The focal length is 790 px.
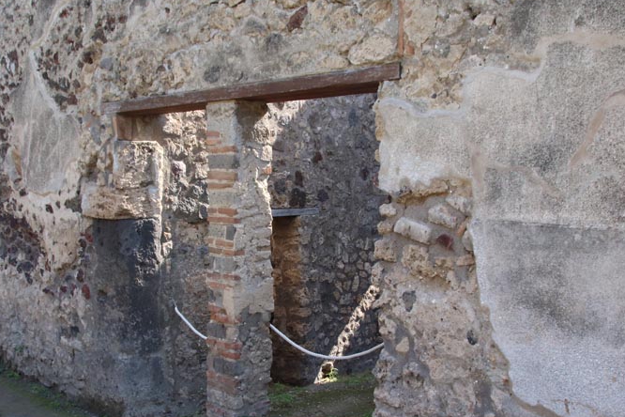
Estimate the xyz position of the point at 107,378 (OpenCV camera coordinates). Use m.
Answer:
(-1.29, 1.06, 4.83)

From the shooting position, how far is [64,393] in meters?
5.28

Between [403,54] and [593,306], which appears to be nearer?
[593,306]

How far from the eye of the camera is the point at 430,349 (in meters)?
3.16

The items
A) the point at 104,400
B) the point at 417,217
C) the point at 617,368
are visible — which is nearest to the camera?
the point at 617,368

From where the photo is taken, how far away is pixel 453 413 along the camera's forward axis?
3084 mm

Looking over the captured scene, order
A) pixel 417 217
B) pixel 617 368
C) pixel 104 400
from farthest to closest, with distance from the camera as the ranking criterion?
1. pixel 104 400
2. pixel 417 217
3. pixel 617 368

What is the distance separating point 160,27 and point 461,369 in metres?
2.50

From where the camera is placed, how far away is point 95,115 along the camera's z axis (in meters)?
4.82

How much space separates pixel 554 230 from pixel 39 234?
12.2 feet

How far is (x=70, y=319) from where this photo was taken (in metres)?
5.10

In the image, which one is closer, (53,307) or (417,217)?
(417,217)

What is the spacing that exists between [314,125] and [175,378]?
255 cm

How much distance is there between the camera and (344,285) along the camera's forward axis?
267 inches

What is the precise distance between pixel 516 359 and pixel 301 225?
3.62 meters

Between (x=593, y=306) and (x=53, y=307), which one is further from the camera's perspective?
(x=53, y=307)

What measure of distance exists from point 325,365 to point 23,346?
97.0 inches

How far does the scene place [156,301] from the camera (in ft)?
15.9

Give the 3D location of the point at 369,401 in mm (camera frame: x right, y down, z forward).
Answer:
(365, 1241, 5020)

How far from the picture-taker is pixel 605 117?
266 centimetres

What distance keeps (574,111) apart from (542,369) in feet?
2.98

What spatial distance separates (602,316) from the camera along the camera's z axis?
269 centimetres

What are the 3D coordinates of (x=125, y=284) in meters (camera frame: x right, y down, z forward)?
(-1.15, 0.46, 4.77)
